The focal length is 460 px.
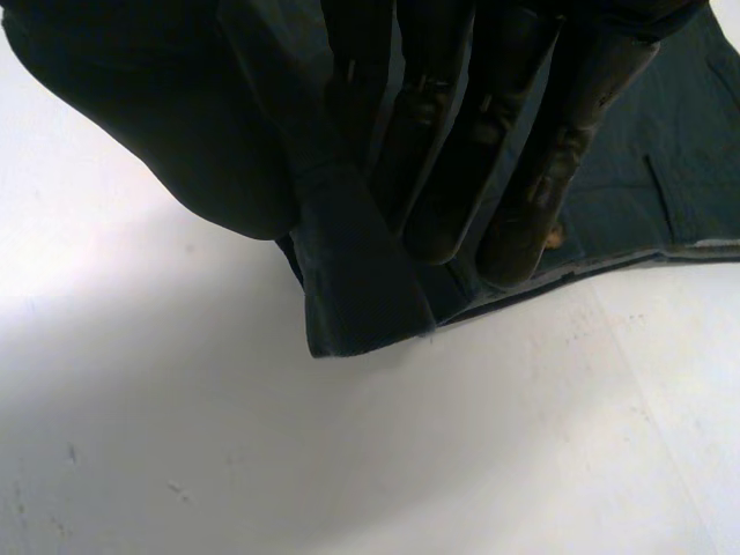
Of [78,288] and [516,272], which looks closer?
[516,272]

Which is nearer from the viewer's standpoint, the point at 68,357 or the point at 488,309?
the point at 68,357

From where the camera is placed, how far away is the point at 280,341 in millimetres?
164

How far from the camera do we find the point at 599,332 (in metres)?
0.221

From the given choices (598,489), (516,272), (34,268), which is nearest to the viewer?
(516,272)

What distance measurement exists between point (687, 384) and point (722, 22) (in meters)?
0.339

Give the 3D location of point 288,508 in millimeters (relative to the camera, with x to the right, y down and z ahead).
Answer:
(-25, 76, 147)

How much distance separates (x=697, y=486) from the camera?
0.683ft

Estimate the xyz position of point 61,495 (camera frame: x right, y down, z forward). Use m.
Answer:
(-0.088, 0.065, 0.131)

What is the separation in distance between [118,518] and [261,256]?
3.73 inches

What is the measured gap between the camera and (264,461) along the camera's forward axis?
150mm

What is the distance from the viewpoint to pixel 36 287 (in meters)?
0.147

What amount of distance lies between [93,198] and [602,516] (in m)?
0.234

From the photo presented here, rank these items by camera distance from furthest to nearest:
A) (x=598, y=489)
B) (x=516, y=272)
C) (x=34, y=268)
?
(x=598, y=489), (x=34, y=268), (x=516, y=272)

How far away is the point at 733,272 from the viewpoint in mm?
273

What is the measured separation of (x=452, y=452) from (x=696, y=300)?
0.596 feet

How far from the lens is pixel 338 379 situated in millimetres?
167

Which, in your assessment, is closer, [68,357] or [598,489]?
[68,357]

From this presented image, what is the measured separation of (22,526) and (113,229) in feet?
0.305

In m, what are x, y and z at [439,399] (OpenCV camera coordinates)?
(0.029, 0.049, 0.178)

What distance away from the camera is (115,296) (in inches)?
6.00

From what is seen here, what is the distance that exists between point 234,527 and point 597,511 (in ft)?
0.475

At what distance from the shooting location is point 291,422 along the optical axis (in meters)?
0.157
